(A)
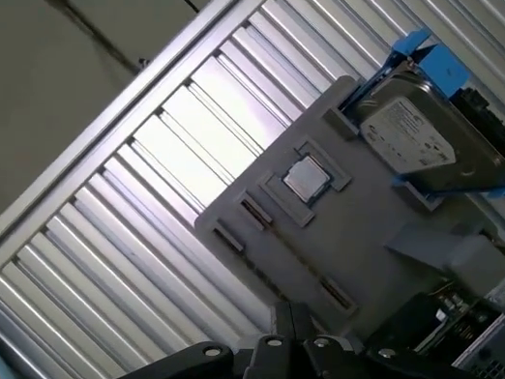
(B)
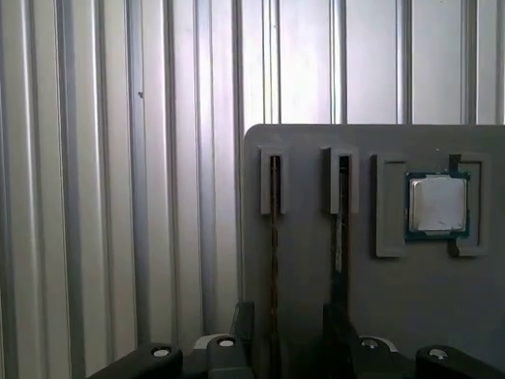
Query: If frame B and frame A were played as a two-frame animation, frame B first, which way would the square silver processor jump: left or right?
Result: Left
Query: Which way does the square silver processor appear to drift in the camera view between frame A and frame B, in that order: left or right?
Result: Right
